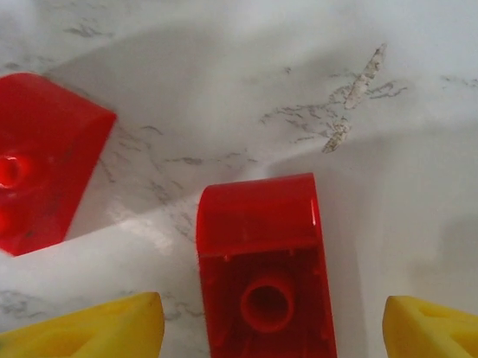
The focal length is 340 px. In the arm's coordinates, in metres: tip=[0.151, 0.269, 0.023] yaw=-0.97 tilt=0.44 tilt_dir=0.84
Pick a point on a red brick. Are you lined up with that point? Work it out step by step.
Red brick: pixel (261, 231)
Spot straight below the gripper: (273, 312)
Error right in the image: about -0.002 m
Error up in the image: about 0.024 m
Image right, in the arm's axes = (cos(yaw), sin(yaw)) = (cos(-0.97), sin(-0.97)) = (0.565, -0.825)
Image up, in the arm's axes = (-sin(yaw), cos(yaw)) = (0.825, 0.565)
Move = error right * image right + error up * image up = -0.002 * (0.565, -0.825) + 0.024 * (0.825, 0.565) = (0.019, 0.015) m
Goal = tip + move = (0.151, 0.269) + (0.019, 0.015) = (0.170, 0.284) m
Distance to move = sqrt(0.019^2 + 0.015^2) = 0.024 m
Lined up (within 0.02 m)? 0.024 >= 0.02, so no
